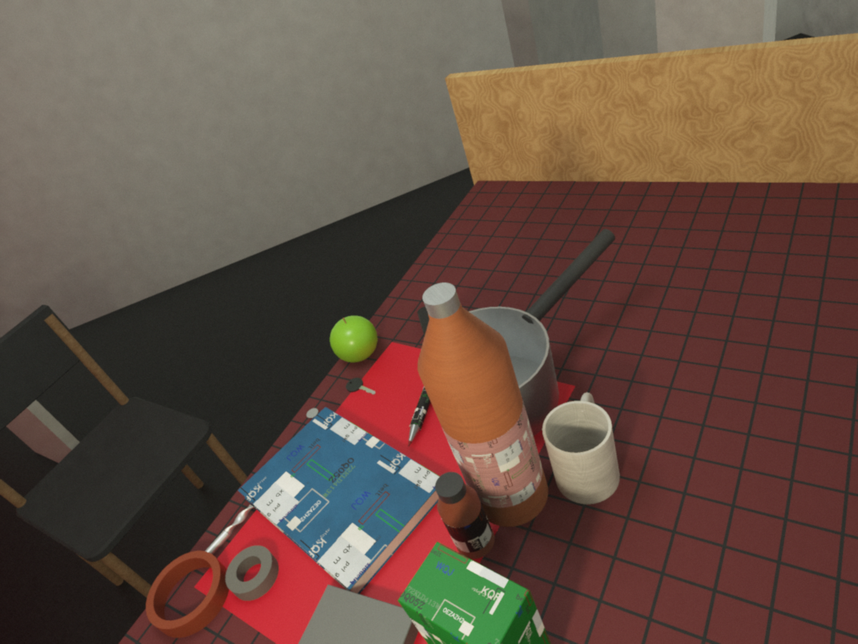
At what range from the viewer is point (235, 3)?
106.95 inches

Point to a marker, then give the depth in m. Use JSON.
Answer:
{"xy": [419, 416], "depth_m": 0.850}

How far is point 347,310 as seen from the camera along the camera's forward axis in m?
2.769

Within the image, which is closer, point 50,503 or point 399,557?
point 399,557

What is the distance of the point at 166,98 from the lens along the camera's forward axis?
112.71 inches

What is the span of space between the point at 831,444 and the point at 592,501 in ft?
0.857

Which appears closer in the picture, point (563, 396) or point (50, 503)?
point (563, 396)

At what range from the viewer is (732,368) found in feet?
2.553

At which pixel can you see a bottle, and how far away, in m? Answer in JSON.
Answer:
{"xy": [481, 409], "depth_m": 0.578}

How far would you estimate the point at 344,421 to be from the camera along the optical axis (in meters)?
0.876

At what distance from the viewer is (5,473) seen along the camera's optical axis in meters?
2.611

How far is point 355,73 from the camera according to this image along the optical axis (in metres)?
3.011

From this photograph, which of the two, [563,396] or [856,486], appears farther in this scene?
[563,396]

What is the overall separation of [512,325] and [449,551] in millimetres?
384

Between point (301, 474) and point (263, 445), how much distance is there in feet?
5.081

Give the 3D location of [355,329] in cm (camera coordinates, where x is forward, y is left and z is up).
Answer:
(95.5, 11.2, -1.2)

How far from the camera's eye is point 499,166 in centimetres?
127.4

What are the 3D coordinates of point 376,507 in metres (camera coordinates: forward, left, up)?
(0.752, 0.063, -0.224)

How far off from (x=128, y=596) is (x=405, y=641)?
1718mm
